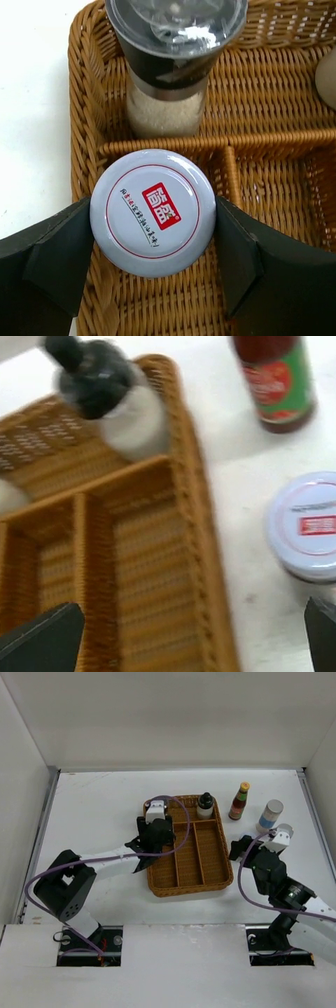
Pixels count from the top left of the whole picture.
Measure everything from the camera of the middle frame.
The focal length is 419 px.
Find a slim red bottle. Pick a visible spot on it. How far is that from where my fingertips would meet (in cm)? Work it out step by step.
Where the fingertips would meet: pixel (192, 610), depth ≈ 14.9 cm
Slim red bottle: pixel (271, 362), depth ≈ 30.1 cm
Ahead = object depth − fingertip depth = 30.1 − 14.9 = 15.2 cm
Right of the fingertips ≈ 5.3 cm
Down from the fingertips ≈ -16.0 cm
Distance = √(ahead² + right² + down²) = √(15.2² + 5.3² + (-16.0)²) = 22.7 cm
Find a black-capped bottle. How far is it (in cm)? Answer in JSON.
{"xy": [104, 388], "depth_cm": 30.7}
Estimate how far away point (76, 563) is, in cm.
32.2
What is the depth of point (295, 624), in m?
0.30
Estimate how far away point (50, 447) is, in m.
0.46
